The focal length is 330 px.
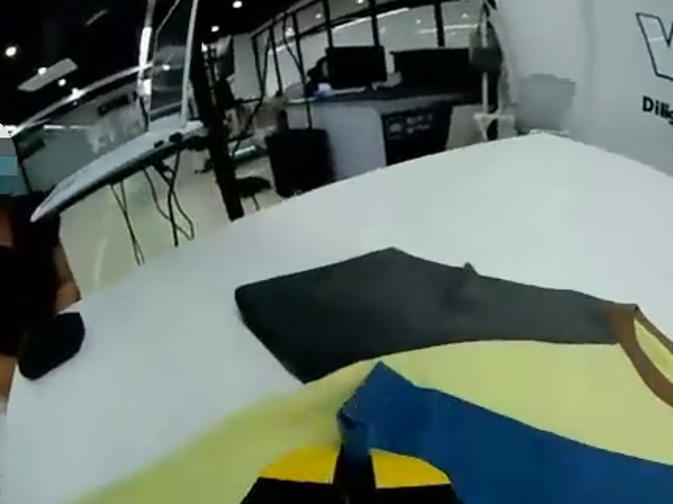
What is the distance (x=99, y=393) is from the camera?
0.600 feet

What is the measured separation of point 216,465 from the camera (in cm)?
13.2

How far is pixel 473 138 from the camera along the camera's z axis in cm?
203.3

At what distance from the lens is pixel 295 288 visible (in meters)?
0.229

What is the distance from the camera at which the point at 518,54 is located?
5.521ft

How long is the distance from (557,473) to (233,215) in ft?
2.176

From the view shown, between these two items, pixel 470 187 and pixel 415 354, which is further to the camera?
pixel 470 187

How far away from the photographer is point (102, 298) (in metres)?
0.303

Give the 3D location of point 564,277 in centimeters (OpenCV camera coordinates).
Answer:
(18.5, 1.5, 22.3)

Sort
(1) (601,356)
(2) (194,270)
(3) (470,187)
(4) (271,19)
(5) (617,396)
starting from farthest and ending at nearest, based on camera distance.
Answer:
(4) (271,19) > (3) (470,187) > (2) (194,270) > (1) (601,356) > (5) (617,396)

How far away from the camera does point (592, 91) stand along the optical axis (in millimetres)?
1543

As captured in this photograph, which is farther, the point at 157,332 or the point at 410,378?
the point at 157,332

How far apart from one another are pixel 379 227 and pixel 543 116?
76.07 inches

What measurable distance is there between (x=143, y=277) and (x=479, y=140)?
7.255ft

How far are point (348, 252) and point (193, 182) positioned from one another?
14.007ft

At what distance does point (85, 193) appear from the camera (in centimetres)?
32.2

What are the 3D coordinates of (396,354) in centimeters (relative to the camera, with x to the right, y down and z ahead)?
(3.3, 5.5, 17.2)

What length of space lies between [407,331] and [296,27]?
18.736ft

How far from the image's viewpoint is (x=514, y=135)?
1895mm

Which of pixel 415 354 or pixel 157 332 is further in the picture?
pixel 157 332

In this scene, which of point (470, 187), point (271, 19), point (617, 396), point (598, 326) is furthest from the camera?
point (271, 19)

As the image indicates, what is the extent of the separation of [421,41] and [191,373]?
3.879 metres

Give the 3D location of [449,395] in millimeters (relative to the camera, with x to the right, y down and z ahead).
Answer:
(56, 70, 145)
